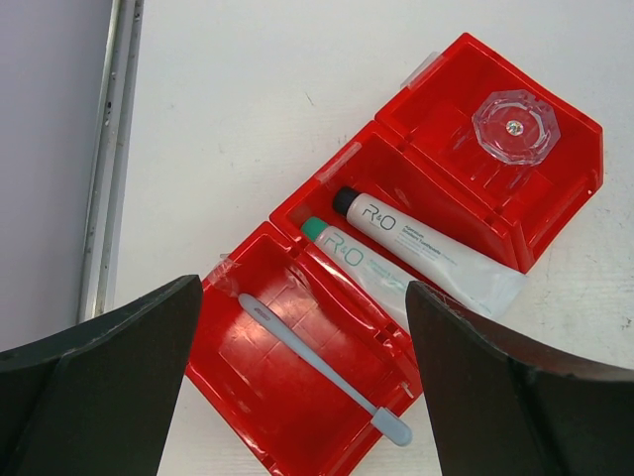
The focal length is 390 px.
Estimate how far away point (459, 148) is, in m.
0.326
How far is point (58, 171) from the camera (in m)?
0.404
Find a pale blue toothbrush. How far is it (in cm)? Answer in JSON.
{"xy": [322, 368], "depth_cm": 31.2}
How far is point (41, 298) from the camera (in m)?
0.372
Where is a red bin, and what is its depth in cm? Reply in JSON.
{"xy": [249, 407], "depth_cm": 29.9}
